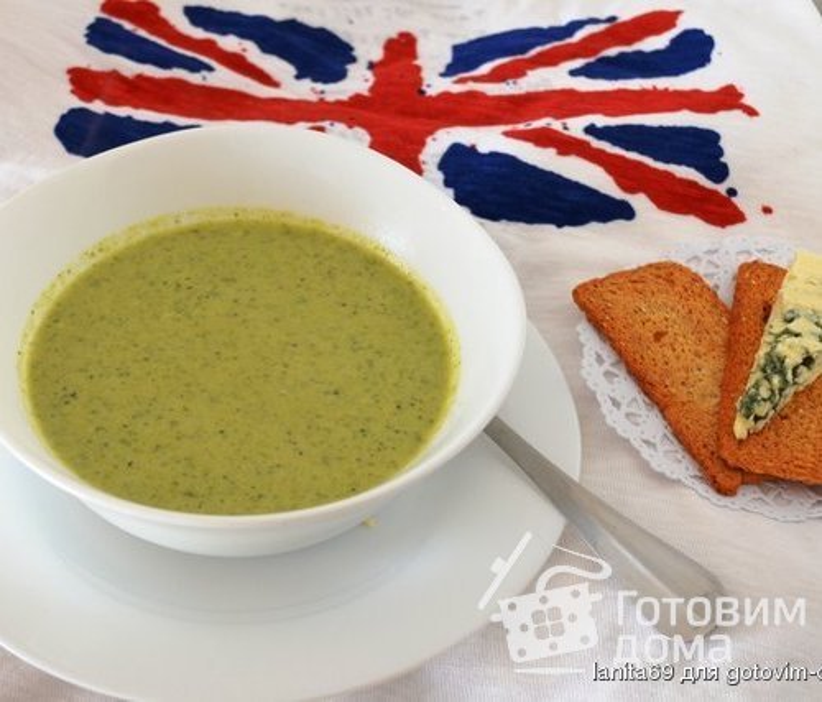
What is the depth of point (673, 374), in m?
0.552
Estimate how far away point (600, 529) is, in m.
0.453
